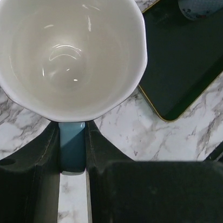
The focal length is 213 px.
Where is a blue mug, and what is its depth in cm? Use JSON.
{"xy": [66, 38], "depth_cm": 13.0}
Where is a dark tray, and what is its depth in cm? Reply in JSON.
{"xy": [195, 55], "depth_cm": 40.4}
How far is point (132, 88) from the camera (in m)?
0.111
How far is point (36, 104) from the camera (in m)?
0.107
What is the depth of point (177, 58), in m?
0.390
